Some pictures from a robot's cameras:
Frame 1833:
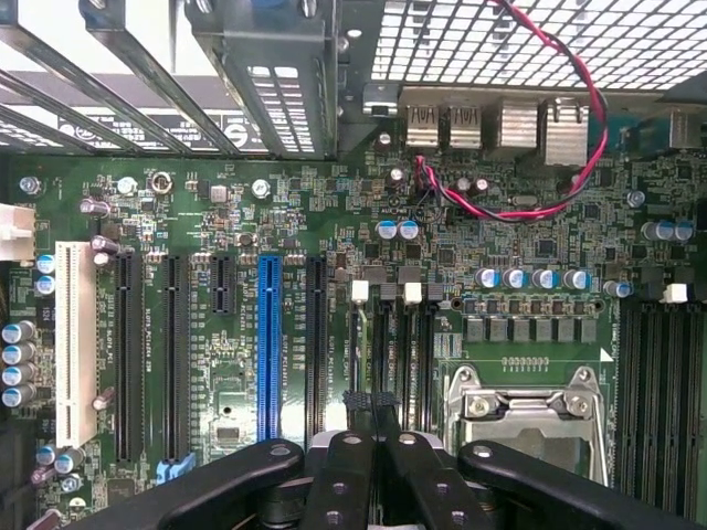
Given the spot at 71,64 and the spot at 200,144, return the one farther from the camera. spot at 200,144
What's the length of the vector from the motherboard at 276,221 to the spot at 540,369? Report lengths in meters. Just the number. 0.138
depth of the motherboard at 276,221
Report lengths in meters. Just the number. 0.193
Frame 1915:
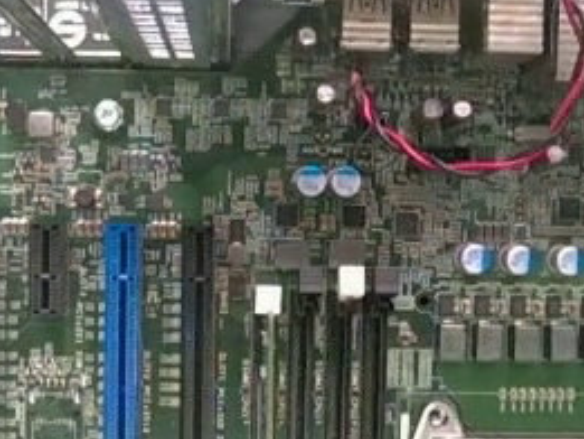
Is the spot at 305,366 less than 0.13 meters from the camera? no
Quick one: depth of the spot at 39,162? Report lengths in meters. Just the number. 0.241
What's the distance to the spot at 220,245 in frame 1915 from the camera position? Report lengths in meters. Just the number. 0.244
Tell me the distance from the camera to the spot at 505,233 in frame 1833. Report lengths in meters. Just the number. 0.197
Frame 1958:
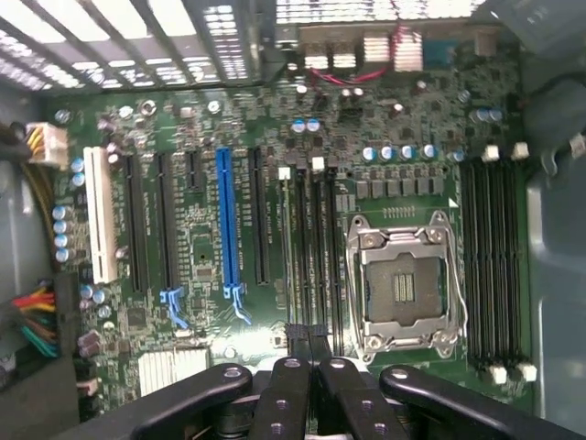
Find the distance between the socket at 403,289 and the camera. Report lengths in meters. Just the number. 0.246
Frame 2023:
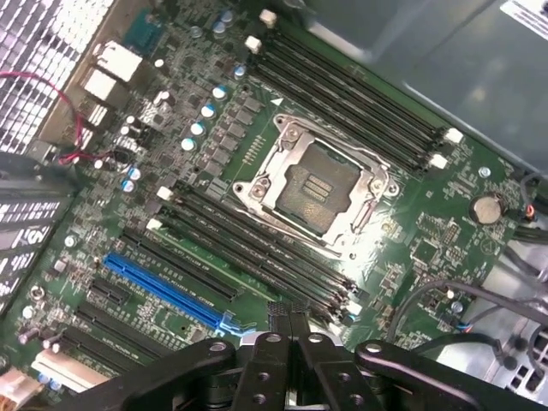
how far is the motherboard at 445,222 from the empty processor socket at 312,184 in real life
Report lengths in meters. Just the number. 0.103
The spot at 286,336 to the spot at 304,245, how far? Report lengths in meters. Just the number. 0.133
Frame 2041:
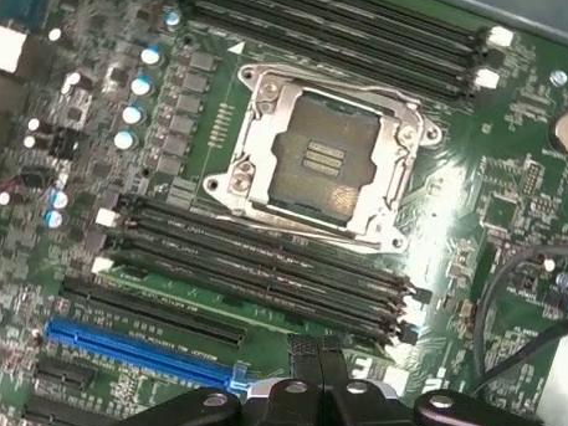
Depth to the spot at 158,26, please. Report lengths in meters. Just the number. 0.233
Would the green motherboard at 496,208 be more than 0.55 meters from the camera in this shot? no
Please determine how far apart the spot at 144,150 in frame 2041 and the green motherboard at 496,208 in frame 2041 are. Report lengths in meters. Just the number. 0.175
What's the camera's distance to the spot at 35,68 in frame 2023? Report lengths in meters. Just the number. 0.171
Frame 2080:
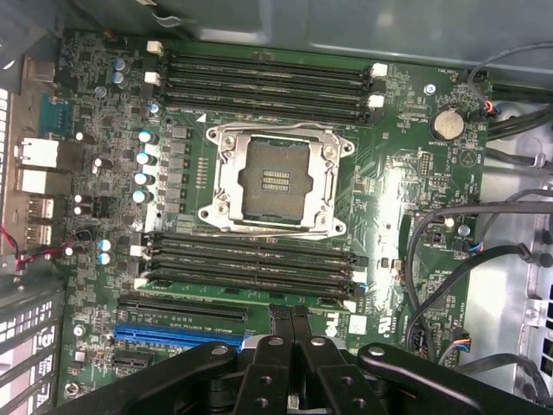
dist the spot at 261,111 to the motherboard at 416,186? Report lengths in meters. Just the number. 0.120
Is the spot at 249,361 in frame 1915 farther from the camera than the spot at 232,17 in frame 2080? yes
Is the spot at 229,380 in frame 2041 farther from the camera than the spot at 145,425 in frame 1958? yes
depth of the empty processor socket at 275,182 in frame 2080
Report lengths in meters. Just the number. 0.235
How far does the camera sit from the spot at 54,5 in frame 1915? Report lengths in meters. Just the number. 0.181
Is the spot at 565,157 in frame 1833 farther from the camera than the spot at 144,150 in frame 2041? no
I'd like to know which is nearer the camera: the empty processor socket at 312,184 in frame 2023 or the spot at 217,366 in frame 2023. spot at 217,366 in frame 2023
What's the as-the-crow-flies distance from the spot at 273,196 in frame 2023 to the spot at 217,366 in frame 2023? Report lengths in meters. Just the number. 0.149
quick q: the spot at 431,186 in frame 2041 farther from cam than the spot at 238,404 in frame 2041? yes
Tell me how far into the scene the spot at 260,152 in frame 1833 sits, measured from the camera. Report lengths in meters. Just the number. 0.184
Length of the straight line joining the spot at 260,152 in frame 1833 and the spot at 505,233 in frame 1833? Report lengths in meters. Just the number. 0.114
